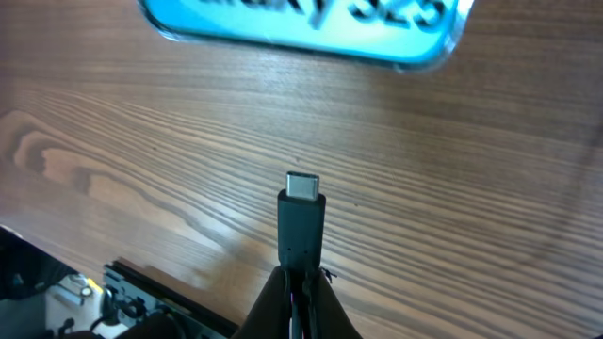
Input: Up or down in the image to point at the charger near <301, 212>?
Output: up
